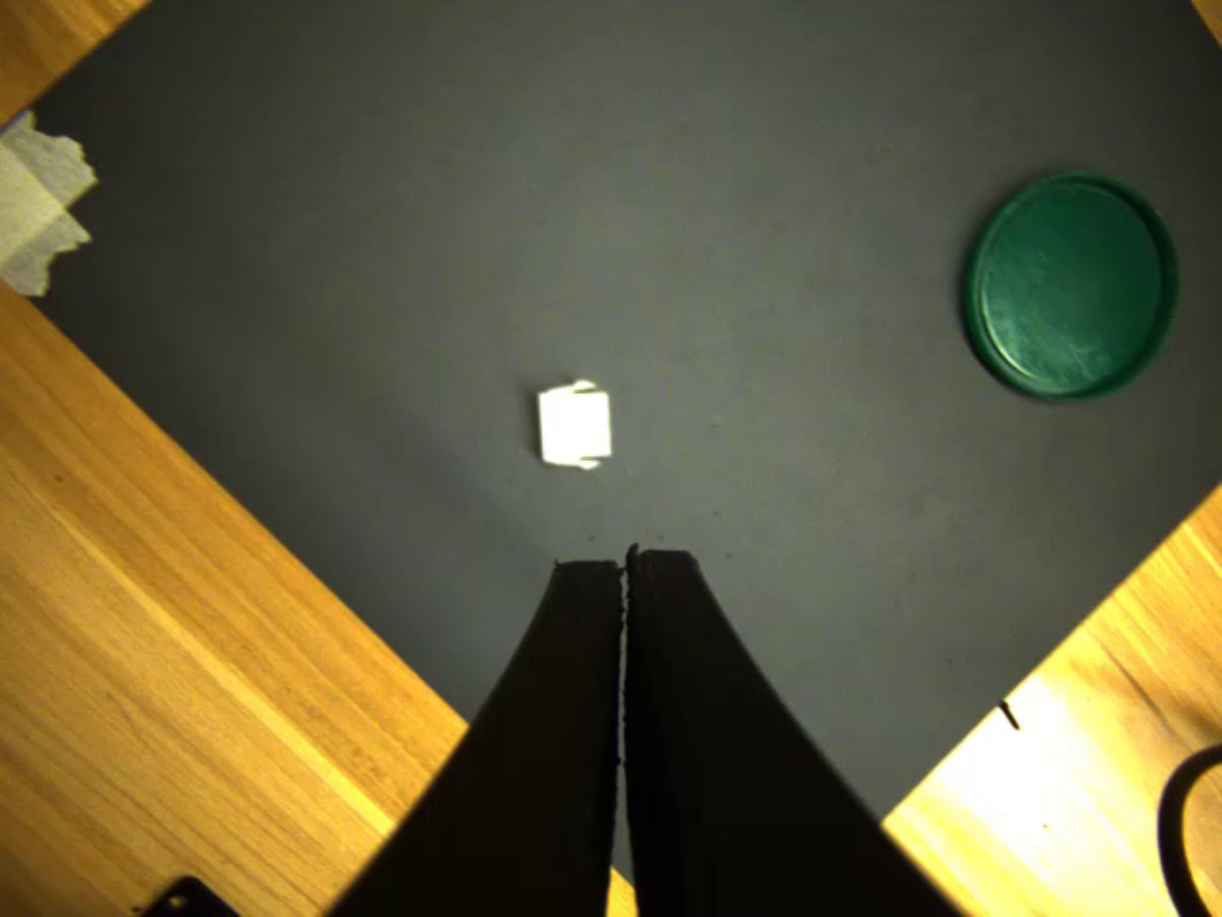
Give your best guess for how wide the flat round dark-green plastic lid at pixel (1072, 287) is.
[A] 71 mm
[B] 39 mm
[A]
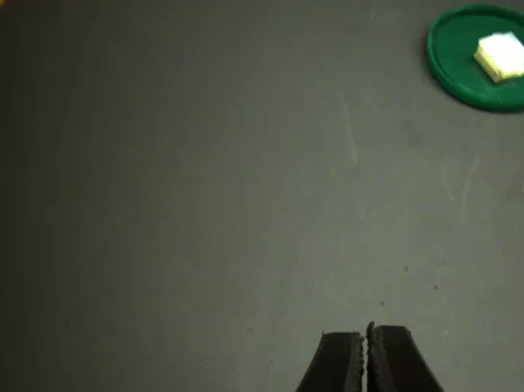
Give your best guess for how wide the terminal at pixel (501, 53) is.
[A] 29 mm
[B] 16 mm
[A]
